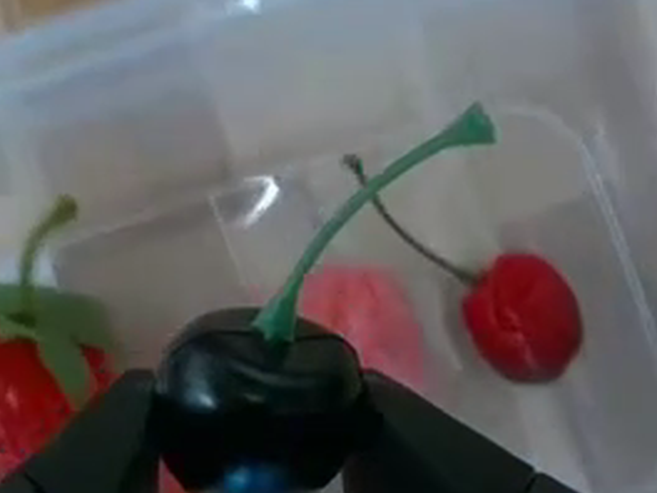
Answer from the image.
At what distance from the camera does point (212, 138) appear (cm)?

Estimated at 16.5 centimeters.

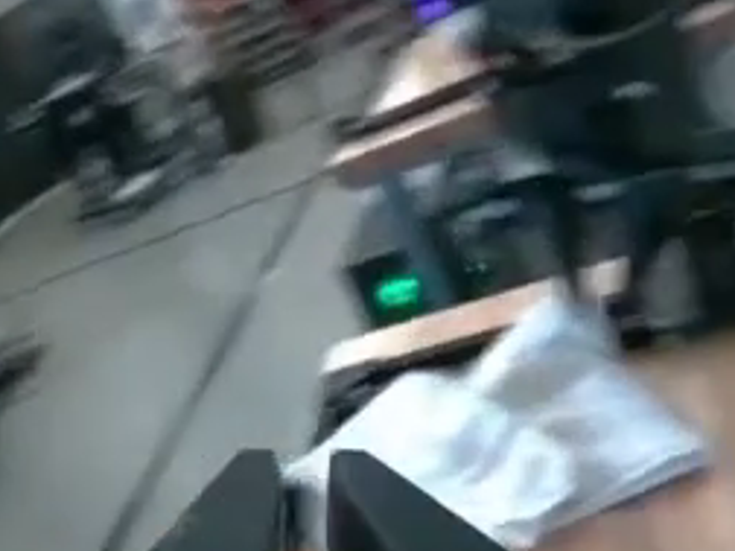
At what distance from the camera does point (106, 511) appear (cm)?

Estimated at 288.5 centimeters.

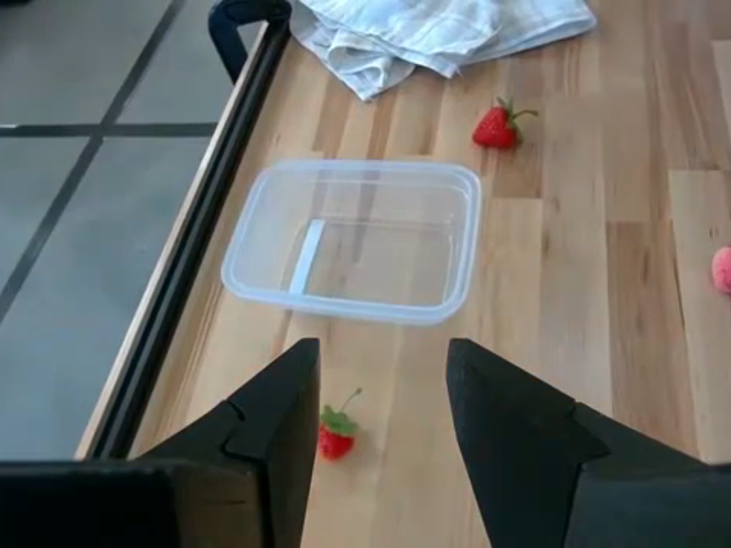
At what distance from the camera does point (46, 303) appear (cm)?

Estimated at 157.8 centimeters.

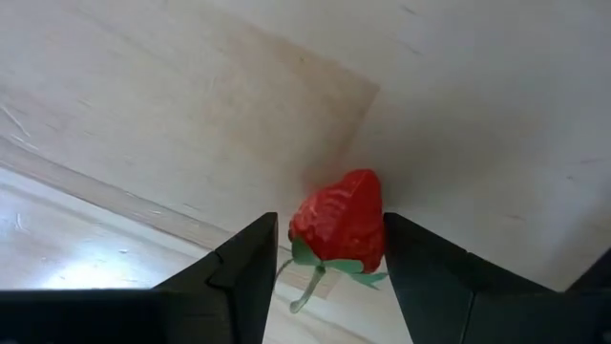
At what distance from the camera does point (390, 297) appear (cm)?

Estimated at 13.1 centimeters.

